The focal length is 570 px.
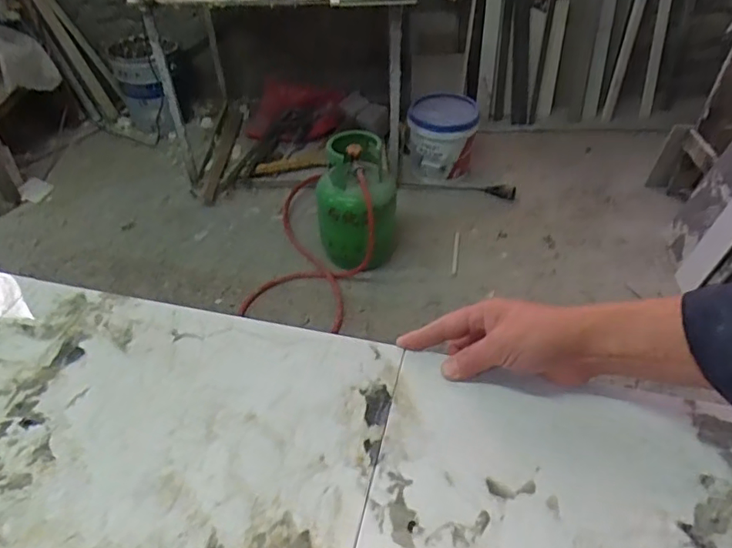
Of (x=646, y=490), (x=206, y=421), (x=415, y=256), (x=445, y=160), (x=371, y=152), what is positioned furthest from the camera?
(x=445, y=160)

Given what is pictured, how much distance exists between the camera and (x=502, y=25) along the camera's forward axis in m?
2.656

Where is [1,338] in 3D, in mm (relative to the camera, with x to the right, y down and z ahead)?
(-340, 60, 529)

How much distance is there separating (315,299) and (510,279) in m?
0.684

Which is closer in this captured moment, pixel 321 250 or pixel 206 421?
pixel 206 421

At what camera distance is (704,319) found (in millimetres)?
395

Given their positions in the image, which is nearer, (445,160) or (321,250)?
(321,250)

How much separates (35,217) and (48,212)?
49 mm

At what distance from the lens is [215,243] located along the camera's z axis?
212.0 cm

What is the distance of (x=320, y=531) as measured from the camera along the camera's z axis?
0.398 meters

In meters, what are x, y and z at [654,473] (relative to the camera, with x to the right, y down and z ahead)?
(0.219, 0.152, 0.429)

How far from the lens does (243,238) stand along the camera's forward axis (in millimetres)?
2112

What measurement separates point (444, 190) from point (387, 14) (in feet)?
2.296

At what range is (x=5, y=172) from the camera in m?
2.164

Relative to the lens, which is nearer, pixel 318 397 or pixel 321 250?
pixel 318 397

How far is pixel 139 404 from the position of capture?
0.474 metres

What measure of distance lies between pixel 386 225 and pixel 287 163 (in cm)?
71.7

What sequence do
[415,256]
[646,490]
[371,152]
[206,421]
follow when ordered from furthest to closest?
1. [415,256]
2. [371,152]
3. [206,421]
4. [646,490]

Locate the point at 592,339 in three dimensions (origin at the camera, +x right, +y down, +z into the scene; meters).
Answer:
(0.177, 0.051, 0.442)

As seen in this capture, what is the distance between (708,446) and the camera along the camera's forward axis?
0.443 meters

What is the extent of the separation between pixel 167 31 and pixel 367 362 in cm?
238.8

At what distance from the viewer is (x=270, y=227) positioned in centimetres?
210.3

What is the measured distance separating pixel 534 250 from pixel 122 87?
6.340 ft
